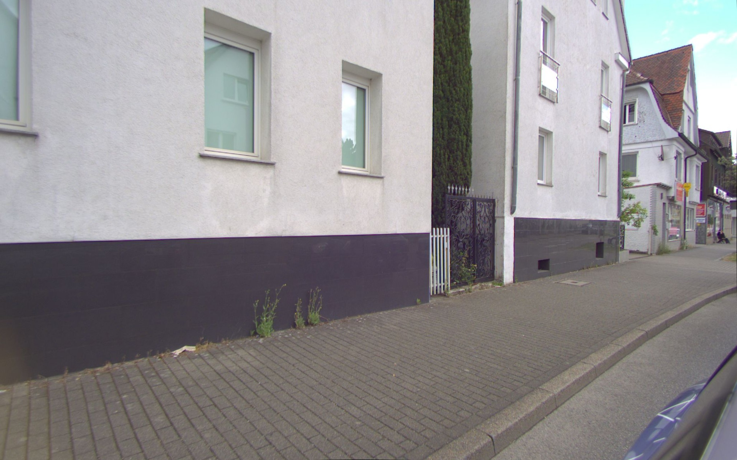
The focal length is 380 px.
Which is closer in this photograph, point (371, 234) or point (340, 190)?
point (340, 190)

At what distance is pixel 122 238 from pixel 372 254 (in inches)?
124

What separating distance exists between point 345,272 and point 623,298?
18.0 ft

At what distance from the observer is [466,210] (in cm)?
909

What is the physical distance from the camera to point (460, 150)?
777 cm

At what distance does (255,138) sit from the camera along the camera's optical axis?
458 centimetres

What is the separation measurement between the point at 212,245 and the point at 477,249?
561 centimetres

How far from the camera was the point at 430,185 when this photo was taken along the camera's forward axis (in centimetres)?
785

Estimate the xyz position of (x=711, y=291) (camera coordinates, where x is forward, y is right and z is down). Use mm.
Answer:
(8162, 7443, 1364)

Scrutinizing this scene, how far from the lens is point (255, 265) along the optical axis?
14.4ft

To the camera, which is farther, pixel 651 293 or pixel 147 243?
pixel 651 293

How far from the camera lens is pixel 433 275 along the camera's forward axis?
6.85 m

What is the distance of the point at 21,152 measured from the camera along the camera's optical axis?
3044 millimetres

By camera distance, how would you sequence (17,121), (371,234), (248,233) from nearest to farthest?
1. (17,121)
2. (248,233)
3. (371,234)

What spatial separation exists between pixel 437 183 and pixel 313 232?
375 cm

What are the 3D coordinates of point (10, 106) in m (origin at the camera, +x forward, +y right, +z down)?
(3.23, -2.99, -0.97)

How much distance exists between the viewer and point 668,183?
19.3 m

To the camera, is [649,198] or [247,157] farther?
[649,198]

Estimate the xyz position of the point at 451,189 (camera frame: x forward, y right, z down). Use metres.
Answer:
(7.70, 1.78, -0.70)

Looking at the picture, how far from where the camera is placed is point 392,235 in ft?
19.3

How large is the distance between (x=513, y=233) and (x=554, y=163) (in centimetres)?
279

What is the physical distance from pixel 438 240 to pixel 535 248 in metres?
3.75

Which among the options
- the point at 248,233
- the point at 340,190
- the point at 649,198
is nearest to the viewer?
the point at 248,233
